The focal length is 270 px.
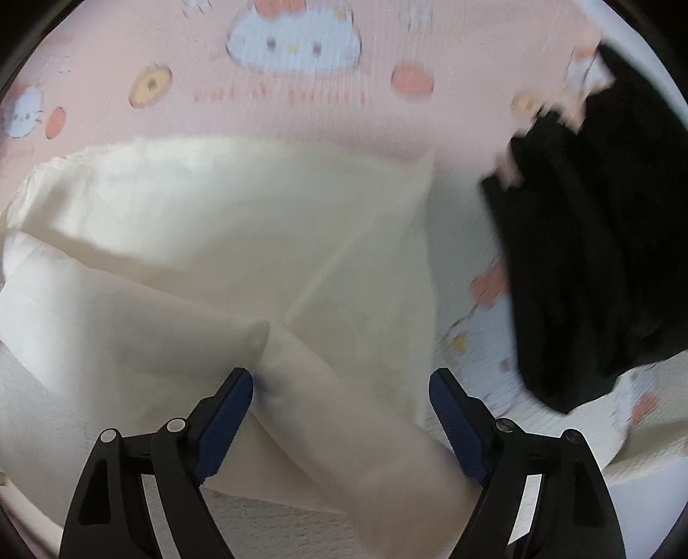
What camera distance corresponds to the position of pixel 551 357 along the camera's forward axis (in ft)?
0.508

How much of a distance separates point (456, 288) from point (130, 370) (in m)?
0.244

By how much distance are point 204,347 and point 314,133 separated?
22.8 centimetres

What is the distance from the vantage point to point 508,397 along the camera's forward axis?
0.168 meters

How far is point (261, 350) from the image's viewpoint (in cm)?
13.2

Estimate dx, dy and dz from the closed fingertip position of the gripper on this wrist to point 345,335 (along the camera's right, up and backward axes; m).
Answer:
(0.000, 0.009, -0.038)

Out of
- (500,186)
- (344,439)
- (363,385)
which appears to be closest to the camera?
(344,439)

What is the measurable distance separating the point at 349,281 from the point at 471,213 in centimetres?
14.9

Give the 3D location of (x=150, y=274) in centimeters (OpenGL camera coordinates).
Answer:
(-14.5, 1.4, -16.1)

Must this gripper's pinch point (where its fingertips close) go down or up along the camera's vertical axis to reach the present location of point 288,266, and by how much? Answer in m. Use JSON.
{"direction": "up", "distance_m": 0.054}

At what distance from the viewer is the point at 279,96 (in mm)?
248

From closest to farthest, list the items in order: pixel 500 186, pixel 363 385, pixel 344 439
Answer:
1. pixel 344 439
2. pixel 363 385
3. pixel 500 186

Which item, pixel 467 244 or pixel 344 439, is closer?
pixel 344 439

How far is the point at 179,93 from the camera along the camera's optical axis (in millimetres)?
215

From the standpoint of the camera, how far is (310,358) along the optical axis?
0.420 feet

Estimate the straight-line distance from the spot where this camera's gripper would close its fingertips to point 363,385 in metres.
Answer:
0.037

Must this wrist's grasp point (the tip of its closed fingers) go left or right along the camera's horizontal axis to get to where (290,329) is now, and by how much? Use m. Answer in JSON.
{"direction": "left", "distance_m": 0.035}

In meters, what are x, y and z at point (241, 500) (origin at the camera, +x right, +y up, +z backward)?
(-0.065, -0.132, -0.121)

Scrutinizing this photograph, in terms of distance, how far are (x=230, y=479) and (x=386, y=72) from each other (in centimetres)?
45.8

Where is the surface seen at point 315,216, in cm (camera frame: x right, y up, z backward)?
(-2.2, 5.9, -20.1)

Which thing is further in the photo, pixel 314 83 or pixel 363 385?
pixel 314 83

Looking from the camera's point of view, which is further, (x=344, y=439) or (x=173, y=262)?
(x=173, y=262)

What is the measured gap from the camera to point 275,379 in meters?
0.123

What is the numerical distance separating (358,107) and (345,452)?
0.341 m

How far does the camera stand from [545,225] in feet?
0.559

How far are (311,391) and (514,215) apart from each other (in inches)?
8.95

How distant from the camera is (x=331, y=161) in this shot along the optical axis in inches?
8.98
